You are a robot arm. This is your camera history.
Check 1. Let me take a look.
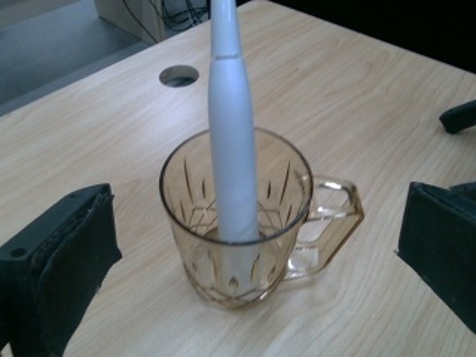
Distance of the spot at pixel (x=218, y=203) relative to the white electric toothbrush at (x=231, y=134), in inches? 1.7 inches.
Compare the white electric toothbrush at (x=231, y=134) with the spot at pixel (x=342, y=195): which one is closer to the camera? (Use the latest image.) The white electric toothbrush at (x=231, y=134).
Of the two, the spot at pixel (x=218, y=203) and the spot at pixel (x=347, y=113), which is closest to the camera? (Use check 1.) The spot at pixel (x=218, y=203).
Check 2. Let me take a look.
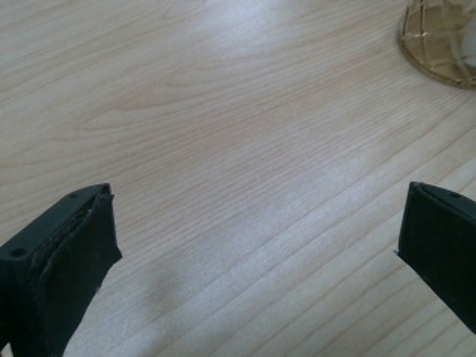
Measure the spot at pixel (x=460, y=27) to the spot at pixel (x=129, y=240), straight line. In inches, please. 7.2 inches.
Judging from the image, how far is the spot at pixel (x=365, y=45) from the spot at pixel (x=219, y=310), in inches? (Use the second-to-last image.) 15.8 inches.
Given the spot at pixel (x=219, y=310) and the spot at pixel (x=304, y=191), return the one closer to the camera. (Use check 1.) The spot at pixel (x=304, y=191).
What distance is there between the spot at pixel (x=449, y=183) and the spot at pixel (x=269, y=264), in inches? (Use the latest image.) 3.7 inches.
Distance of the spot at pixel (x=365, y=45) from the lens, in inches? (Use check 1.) 17.7 inches.
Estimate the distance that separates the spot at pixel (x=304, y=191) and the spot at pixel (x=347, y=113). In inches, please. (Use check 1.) 8.3 inches.
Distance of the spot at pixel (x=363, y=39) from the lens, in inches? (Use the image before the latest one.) 18.0 inches.
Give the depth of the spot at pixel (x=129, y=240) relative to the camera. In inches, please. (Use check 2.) 5.5 inches.
